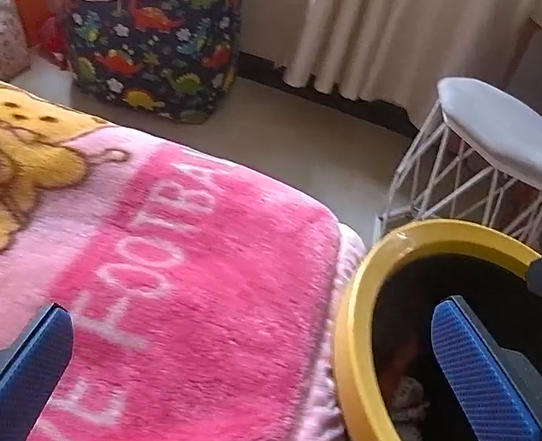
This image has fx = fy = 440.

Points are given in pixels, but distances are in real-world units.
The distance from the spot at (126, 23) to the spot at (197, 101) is 31.1 centimeters.
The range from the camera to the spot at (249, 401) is 23.3 centimeters.
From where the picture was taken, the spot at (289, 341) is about 27.0 centimeters away.
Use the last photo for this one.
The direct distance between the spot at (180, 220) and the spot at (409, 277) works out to 17.9 centimeters.
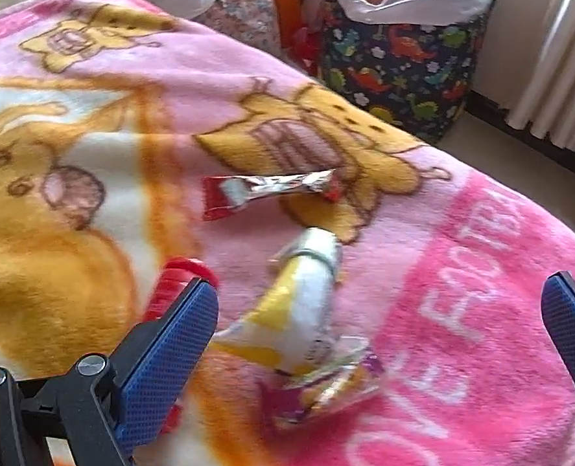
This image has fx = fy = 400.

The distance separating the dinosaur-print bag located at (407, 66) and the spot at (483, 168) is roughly 44.0 centimeters.
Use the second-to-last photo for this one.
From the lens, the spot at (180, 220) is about 31.4 centimeters away.
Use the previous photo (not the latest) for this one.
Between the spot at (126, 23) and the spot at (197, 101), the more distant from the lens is the spot at (197, 101).
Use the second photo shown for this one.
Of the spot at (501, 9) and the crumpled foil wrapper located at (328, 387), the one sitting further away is the spot at (501, 9).
